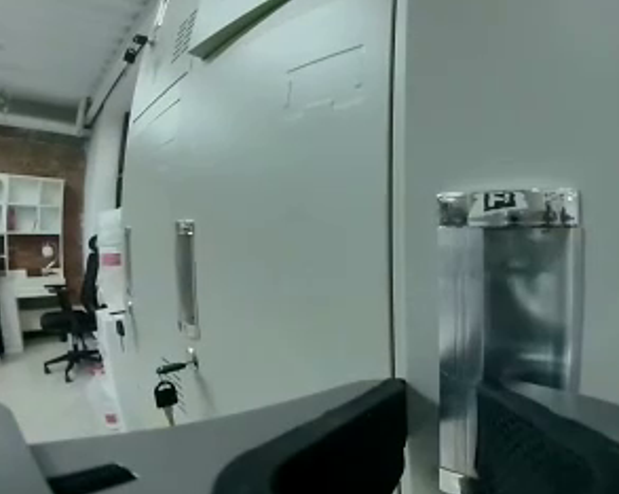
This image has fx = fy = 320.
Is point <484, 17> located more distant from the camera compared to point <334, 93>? no
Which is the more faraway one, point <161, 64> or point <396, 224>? point <161, 64>
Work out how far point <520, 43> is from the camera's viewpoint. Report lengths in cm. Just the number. 9.0
